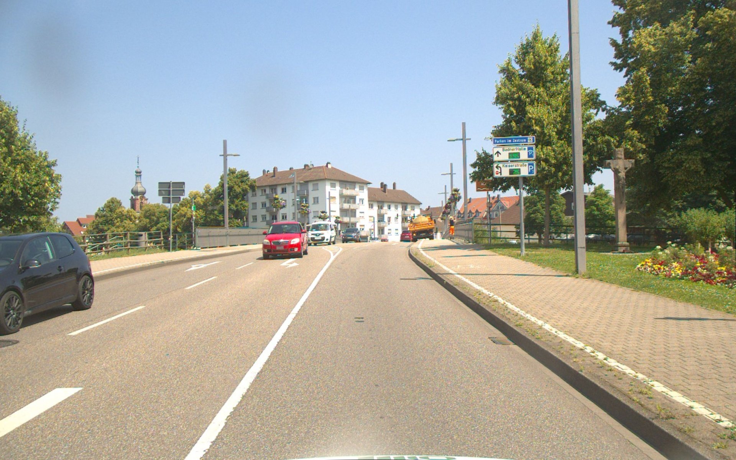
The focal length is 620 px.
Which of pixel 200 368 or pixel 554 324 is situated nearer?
pixel 200 368

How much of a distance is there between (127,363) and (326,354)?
7.43ft

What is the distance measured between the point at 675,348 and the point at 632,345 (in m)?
0.46

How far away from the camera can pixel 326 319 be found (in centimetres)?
1015

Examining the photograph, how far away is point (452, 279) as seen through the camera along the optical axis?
15.1 meters

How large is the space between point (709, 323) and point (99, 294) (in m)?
10.7

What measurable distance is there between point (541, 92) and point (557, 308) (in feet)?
59.3

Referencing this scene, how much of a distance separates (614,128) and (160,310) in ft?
72.5

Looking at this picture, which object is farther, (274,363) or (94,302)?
(94,302)

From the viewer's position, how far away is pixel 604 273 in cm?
1463

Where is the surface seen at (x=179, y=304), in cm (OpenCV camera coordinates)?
(-382, 147, 1214)

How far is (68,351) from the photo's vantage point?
25.7ft

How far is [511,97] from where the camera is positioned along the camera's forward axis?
26995mm

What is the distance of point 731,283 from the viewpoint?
1205 centimetres

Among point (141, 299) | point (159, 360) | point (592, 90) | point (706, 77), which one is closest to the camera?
point (159, 360)

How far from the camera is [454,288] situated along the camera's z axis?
552 inches

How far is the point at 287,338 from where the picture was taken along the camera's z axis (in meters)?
8.44

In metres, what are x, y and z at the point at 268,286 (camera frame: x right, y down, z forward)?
(-2.57, 1.40, 15.04)

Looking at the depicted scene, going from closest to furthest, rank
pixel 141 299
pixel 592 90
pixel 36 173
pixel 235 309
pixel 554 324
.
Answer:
pixel 554 324
pixel 235 309
pixel 141 299
pixel 36 173
pixel 592 90

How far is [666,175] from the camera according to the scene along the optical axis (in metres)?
25.7

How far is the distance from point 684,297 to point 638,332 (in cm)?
328

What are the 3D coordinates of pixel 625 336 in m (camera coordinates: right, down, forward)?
(3.12, 1.30, 7.67)

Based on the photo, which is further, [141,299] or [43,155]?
[43,155]
